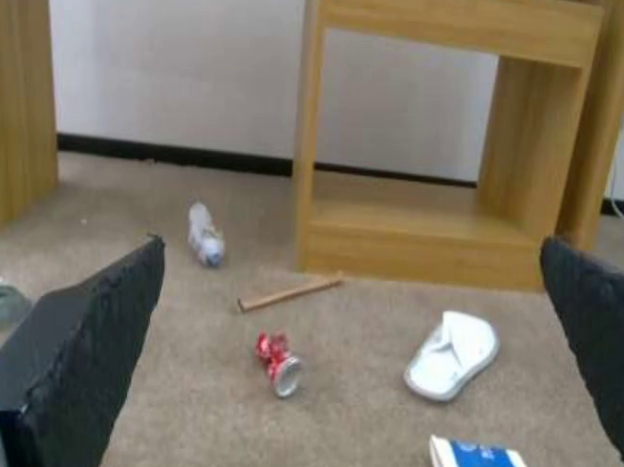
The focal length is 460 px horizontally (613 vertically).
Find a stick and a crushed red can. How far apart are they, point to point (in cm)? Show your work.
Stick: at (247, 304), depth: about 84.0 cm
Crushed red can: at (283, 366), depth: about 63.5 cm
Offset across the image: about 9.4 cm
Depth offset = 84.0 - 63.5 = 20.5 cm
Straight-line distance = sqrt(offset across the image^2 + depth offset^2) = sqrt(9.4^2 + 20.5^2) = 22.6 cm
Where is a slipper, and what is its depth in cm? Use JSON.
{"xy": [461, 347], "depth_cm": 77.5}
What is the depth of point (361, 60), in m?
1.514
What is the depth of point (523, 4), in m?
0.909
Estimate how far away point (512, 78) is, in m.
1.209
